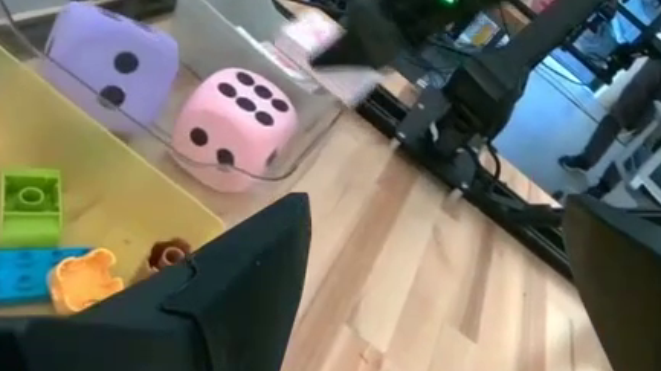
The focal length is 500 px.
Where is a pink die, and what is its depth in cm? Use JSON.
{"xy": [235, 125], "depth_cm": 39.2}
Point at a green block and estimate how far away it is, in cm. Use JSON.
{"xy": [28, 226], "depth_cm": 30.7}
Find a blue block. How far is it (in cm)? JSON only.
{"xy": [2, 275], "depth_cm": 28.7}
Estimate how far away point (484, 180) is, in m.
0.699
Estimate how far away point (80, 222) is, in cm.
34.7
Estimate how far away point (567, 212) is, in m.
0.107
